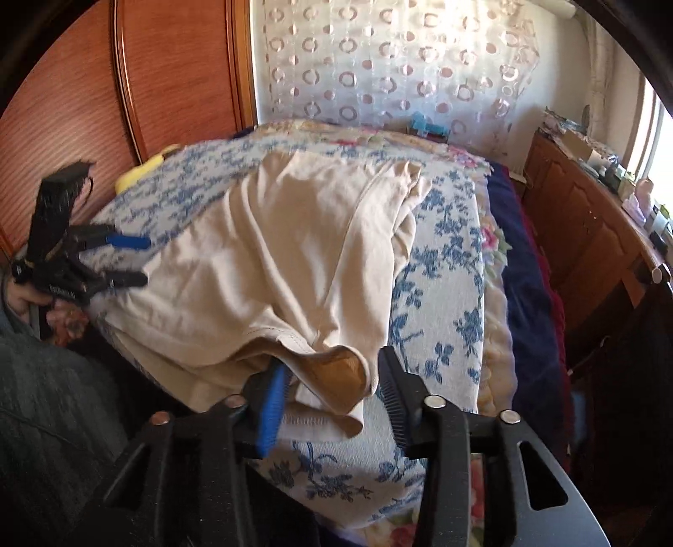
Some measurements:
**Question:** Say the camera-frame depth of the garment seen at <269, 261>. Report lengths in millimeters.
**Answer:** 214 millimeters

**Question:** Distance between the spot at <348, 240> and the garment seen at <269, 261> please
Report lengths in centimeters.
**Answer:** 6.7 centimeters

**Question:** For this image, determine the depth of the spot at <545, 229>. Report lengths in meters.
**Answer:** 1.234 meters

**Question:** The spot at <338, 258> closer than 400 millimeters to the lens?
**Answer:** Yes

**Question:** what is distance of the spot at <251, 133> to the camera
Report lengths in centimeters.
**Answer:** 124.3 centimeters

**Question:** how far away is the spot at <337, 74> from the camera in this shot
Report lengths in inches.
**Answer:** 61.0 inches

